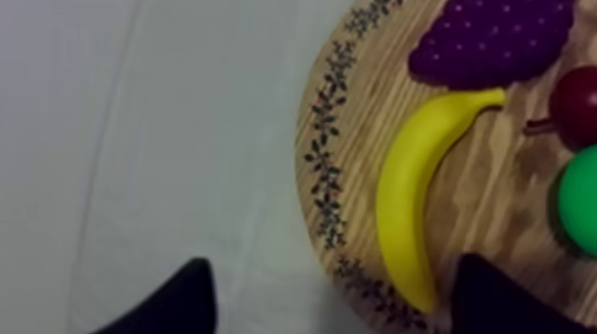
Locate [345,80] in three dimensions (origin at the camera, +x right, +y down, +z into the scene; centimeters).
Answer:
(3.5, -6.5, 35.4)

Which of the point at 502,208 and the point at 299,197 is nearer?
the point at 502,208

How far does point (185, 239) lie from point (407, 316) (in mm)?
205

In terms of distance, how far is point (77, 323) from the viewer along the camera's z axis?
0.47 meters

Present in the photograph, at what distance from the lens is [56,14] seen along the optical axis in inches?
15.67

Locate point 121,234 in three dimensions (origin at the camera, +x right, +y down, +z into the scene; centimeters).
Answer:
(-17.6, 6.6, 44.7)

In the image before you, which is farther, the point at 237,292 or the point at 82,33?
the point at 82,33

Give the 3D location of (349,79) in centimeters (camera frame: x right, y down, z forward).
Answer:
(3.8, -6.6, 35.3)

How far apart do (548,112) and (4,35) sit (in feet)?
1.48

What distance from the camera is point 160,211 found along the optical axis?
0.43 meters

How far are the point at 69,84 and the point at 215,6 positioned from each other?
165 millimetres

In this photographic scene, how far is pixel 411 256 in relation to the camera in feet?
0.99

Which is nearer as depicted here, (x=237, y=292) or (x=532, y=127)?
(x=532, y=127)

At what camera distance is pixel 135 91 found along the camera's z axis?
45.3 centimetres

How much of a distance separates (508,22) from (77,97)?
398 mm

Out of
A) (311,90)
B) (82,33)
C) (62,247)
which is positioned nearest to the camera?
(311,90)

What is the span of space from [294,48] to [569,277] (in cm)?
27.6

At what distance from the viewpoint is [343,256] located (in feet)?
1.13

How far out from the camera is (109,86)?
0.47m

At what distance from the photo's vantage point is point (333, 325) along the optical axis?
1.160 feet

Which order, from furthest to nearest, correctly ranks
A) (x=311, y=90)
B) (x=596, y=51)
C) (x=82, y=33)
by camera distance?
1. (x=82, y=33)
2. (x=311, y=90)
3. (x=596, y=51)

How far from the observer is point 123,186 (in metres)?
0.45

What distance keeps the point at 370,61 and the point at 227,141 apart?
13.9 cm
